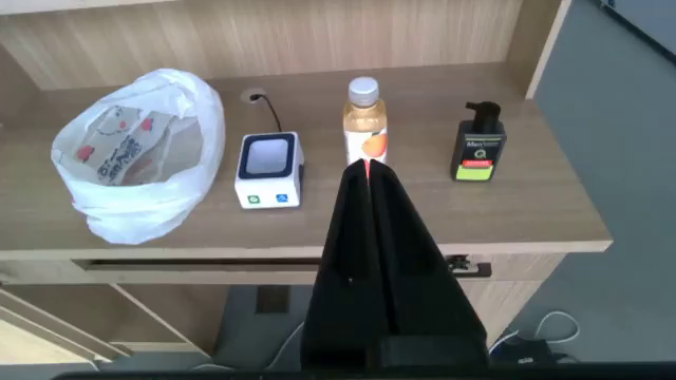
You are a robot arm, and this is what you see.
Prompt: Tell me whether point [644, 343] is closer to the camera than point [62, 48].
Response: No

Prompt: Can you estimate how far point [644, 343] is from point [20, 232]?
Response: About 1734 mm

Prompt: What's the distance from my viewpoint to point [408, 45]?
Response: About 759 mm

Prompt: Point [584, 279] is how far from point [461, 91]?
Response: About 1050 mm

Prompt: Give the depth of point [339, 99] relative to the camera.
Response: About 727 mm

Prompt: distance from point [339, 99] to point [408, 45]?
Response: About 201 mm

Prompt: How far does point [20, 232] lie from the point of view of this shot?
Response: About 566 mm

